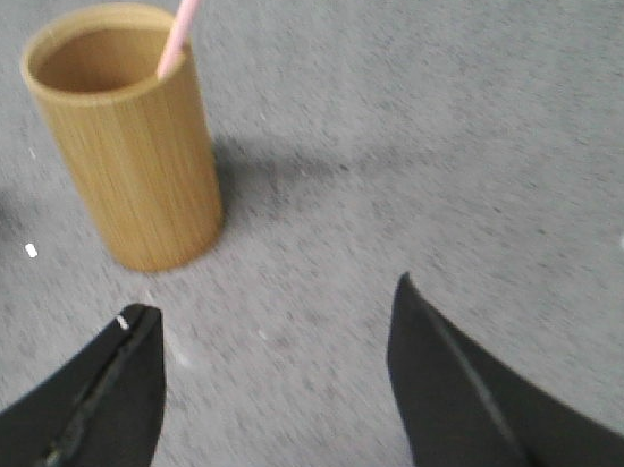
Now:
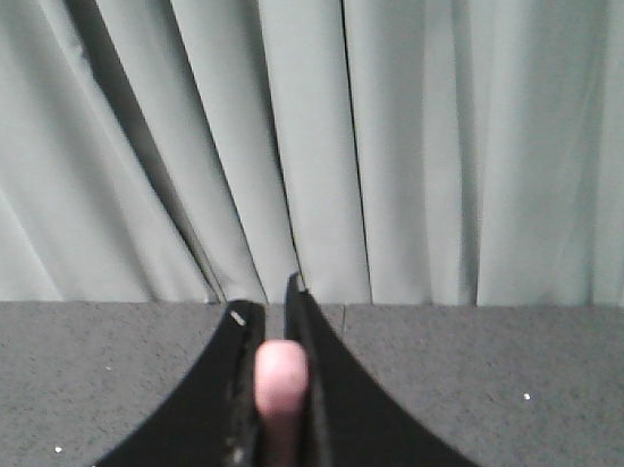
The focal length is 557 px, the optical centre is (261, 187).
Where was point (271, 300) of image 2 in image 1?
out of view
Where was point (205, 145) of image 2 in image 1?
out of view
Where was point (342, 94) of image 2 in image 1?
out of view
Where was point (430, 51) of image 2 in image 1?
out of view
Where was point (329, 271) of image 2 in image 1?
out of view
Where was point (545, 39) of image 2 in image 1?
out of view
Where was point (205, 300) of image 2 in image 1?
out of view
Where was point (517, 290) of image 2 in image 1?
out of view
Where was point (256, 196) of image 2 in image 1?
out of view
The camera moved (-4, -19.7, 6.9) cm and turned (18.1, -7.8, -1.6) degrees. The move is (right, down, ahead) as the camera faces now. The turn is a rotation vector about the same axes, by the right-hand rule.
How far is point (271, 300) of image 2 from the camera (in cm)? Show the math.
Same point in image 1: out of view, so can't triangulate
Estimated depth ~ 64.6 cm
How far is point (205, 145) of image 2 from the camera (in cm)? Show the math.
Same point in image 1: out of view, so can't triangulate
Estimated depth ~ 55.5 cm
